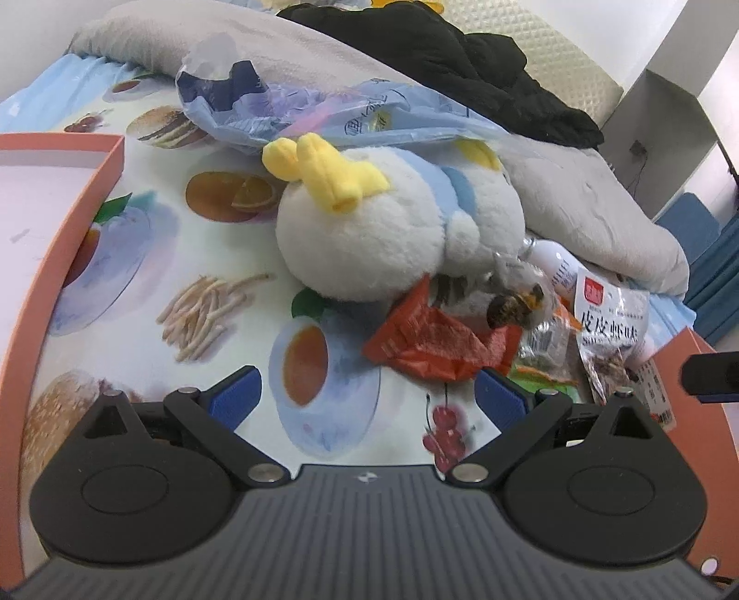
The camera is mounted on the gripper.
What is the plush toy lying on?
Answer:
The printed bedsheet
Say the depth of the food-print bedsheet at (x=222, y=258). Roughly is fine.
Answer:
Somewhere near 22 cm.
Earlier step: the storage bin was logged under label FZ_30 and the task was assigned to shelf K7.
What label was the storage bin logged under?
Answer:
FZ_30
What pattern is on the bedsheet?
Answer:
Printed pictures of food
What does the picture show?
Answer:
A gripper reaches over a bed with a food-print sheet, where a plush toy, snack packets and a clear plastic bag are lying.
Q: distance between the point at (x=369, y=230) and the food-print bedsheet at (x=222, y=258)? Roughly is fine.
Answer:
Straight line: 11 cm.
